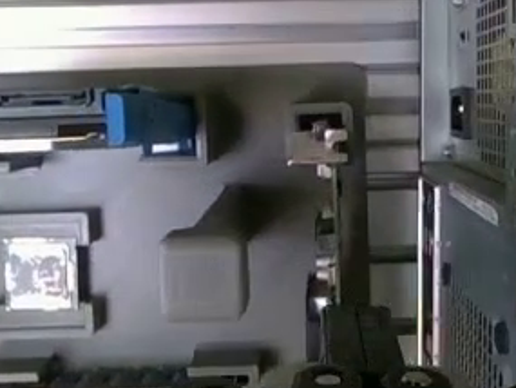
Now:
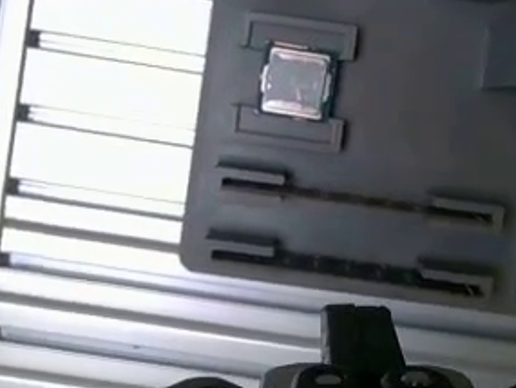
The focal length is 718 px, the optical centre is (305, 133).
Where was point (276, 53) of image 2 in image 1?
[14, 250]
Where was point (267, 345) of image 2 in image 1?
out of view
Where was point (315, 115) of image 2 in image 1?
[64, 303]
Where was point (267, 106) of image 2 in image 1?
[15, 303]
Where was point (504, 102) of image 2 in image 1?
[252, 254]
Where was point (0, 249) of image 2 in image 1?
out of view
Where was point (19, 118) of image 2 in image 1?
out of view
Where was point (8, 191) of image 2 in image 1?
out of view
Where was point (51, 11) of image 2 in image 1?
out of view
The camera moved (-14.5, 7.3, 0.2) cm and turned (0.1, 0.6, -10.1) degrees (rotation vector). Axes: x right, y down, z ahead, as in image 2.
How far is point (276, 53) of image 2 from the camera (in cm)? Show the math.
In image 1: (14, 250)
Lens distortion: small
Without the rotation = (14, 250) rotated by (-0.1, -0.6, 10.1) degrees = (-11, 198)
Shift in x = -11 - 276 = -287 px
Pixels from centre = -11 - 305 = -316 px
Depth = (focal length × move right - pixels from centre × move ahead) / shift = (718 × (-14.5) - (-316) × 0.2) / (-287) = (-10411 - (-63.2)) / (-287) = -10347.8 / (-287) = 36.1 cm
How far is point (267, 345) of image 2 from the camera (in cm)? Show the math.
In image 1: out of view, so can't triangulate
Estimated depth ≈ 38.3 cm
